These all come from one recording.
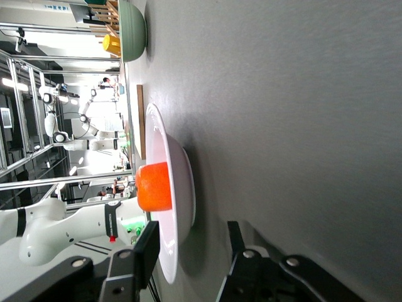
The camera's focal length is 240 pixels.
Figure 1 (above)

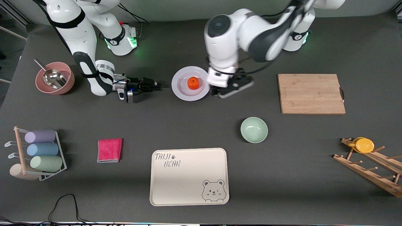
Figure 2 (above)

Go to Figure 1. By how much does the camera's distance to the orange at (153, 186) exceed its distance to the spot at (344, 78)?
8.1 in

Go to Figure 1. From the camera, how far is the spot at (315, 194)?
4.0 in

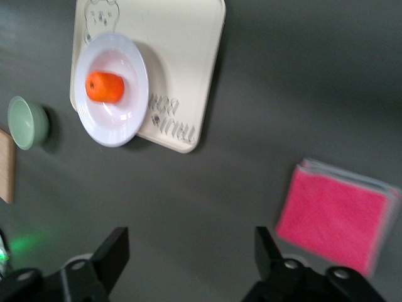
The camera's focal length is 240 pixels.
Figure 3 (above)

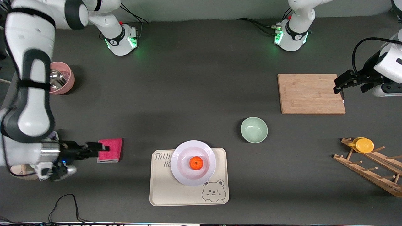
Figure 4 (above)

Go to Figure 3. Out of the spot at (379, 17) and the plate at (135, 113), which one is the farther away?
the plate at (135, 113)

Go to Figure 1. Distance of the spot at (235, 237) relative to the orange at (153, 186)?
6.8 in

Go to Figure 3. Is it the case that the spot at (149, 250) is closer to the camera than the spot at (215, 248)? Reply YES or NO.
NO

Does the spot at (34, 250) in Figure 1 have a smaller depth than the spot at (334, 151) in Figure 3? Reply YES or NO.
NO

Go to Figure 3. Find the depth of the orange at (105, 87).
18.3 in

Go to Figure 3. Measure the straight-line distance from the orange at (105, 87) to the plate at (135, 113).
2.9 in

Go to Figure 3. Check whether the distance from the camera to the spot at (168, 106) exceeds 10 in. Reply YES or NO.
YES

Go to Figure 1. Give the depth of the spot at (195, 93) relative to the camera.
9.6 in

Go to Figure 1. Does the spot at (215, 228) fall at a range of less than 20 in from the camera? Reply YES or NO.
YES

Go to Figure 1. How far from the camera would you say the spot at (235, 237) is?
5.3 in

